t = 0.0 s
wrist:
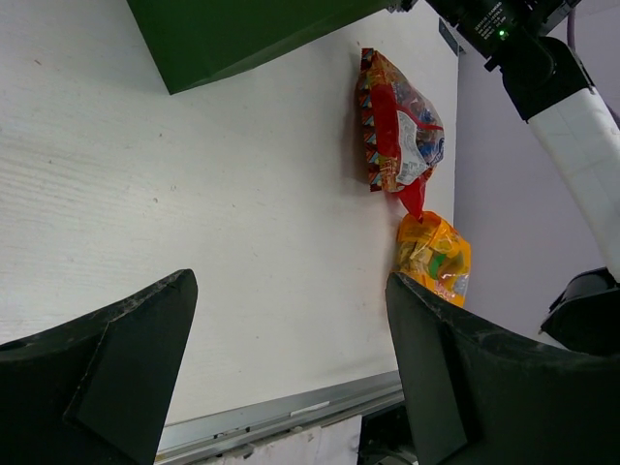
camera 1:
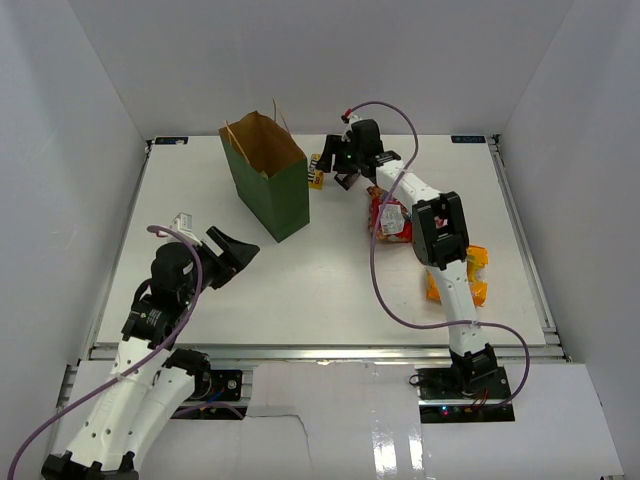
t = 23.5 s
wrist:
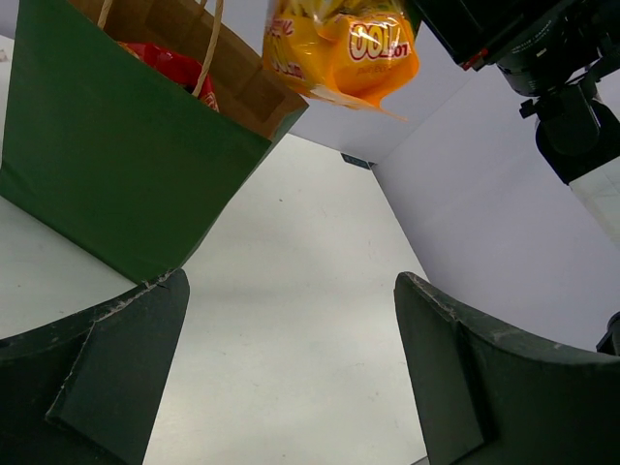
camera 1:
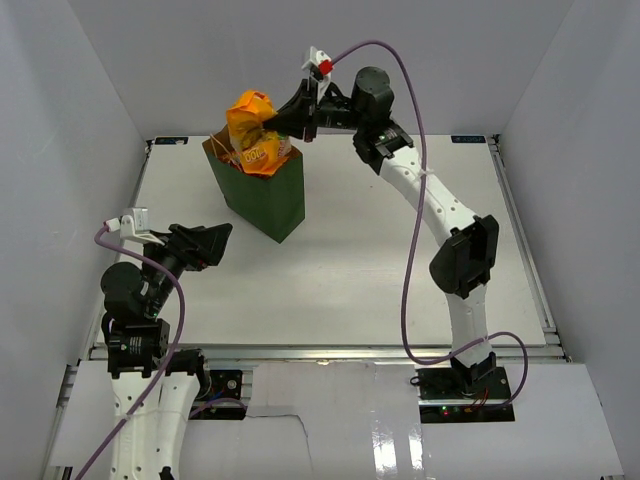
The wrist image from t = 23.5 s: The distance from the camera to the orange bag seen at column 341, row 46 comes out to 0.21m.
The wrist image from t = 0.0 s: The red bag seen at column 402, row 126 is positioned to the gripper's right.
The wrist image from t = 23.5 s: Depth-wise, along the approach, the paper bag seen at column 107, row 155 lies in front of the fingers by 0.18m.
